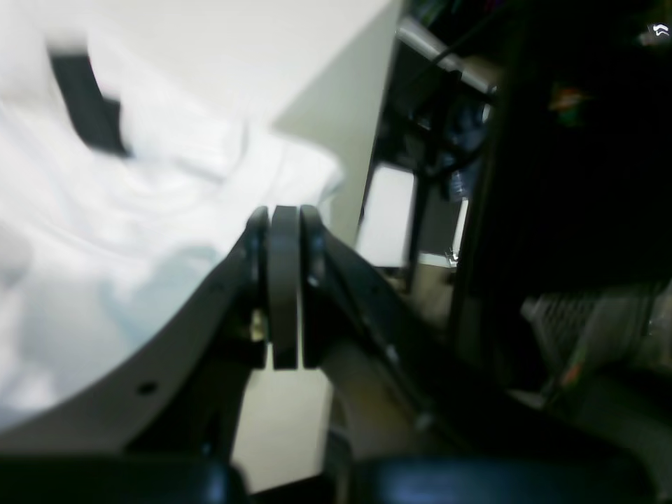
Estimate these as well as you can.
(1) What's the 3D distance the surface at [116, 71] to the t-shirt seen at [43, 231]? I need it in millimeters. Leave out the unit.
Solution: 93
(2) What's the 3D distance the surface at [147, 183] to the surface at [194, 156]? I need it in millimeters. Leave out the unit.
Solution: 33
(3) What's the 3D distance the surface at [414, 327] to the surface at [101, 128]? I need it in millimeters. Leave out the unit.
Solution: 206
(4) What's the 3D distance the surface at [10, 180] to the surface at [206, 124]? I need it in millimeters. Leave out the unit.
Solution: 107
(5) For this photo, is the surface at [101, 128] or the surface at [206, 124] closer to the camera?
Solution: surface at [101, 128]
(6) Camera distance of the t-shirt seen at [43, 231]? I need it in millimeters. Leave out the unit.
Solution: 192
(7) What depth does the camera see the surface at [116, 71] at? I need it in millimeters. Leave out the unit.
Solution: 199
